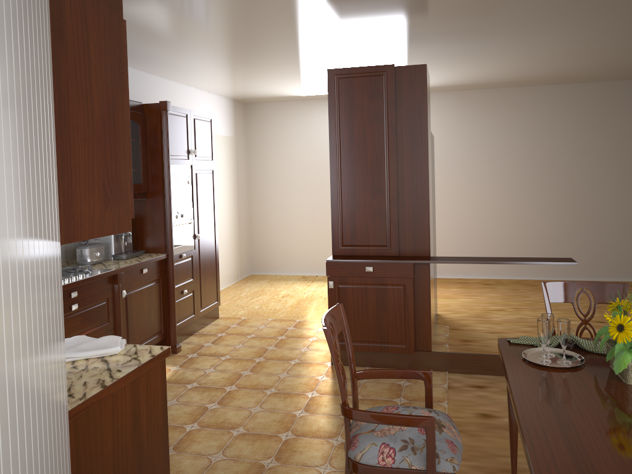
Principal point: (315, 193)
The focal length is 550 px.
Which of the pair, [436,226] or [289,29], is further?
[436,226]

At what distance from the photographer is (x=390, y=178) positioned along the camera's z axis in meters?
3.99

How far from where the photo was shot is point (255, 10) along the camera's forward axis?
3.37 meters

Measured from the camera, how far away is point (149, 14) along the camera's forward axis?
339 centimetres

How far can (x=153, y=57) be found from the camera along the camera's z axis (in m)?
4.63

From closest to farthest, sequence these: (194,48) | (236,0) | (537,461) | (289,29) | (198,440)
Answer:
(537,461) → (198,440) → (236,0) → (289,29) → (194,48)

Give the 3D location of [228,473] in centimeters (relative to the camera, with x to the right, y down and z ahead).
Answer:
(-42, 135, 262)

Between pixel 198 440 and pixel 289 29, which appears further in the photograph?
pixel 289 29

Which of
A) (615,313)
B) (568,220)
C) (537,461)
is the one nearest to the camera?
(537,461)

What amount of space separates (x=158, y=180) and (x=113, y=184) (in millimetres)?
2749

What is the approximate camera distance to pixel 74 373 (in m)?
1.74

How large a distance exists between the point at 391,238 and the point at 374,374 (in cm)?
202

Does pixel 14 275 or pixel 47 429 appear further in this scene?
pixel 47 429

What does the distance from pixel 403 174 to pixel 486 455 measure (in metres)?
1.93

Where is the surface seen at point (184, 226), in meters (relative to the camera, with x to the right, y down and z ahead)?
(-1.15, 0.29, 4.77)

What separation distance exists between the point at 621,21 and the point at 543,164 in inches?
126

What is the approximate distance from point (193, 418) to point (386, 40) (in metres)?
3.00

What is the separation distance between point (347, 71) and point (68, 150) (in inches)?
110

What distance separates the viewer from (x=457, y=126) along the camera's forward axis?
712 centimetres

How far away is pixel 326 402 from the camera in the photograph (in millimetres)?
3391

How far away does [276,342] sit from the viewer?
15.1ft

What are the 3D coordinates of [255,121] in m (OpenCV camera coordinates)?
(-0.87, -1.02, 7.78)

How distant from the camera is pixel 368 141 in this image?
4.02m
